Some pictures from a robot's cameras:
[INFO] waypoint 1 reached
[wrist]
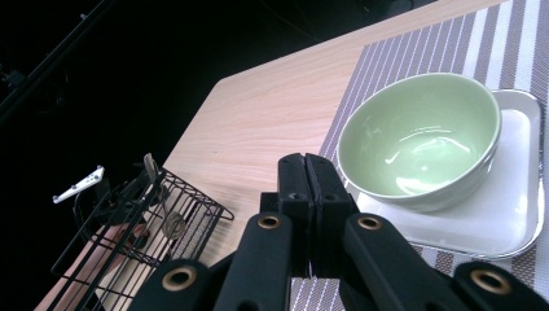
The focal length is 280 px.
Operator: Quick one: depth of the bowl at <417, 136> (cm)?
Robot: Approx. 27.2 centimetres
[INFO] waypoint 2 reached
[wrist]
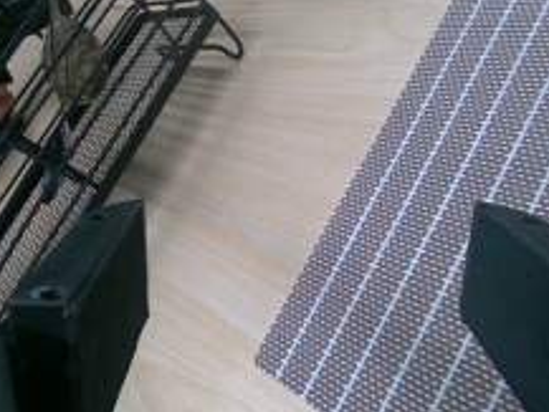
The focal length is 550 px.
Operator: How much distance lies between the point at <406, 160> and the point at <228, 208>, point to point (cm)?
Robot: Approx. 8.1 centimetres
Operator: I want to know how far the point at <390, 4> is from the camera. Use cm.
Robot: Approx. 23.5 centimetres
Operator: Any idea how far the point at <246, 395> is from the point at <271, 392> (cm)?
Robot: Approx. 1.1 centimetres
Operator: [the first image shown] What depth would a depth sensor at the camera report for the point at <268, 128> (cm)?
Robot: Approx. 50.2 centimetres
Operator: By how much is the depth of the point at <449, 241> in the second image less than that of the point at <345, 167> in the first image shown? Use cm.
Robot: 7.9 centimetres
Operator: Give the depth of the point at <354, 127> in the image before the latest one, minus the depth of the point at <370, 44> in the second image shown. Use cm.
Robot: 4.1 centimetres
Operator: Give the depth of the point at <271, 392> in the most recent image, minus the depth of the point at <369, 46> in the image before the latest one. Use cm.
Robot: -26.7 centimetres
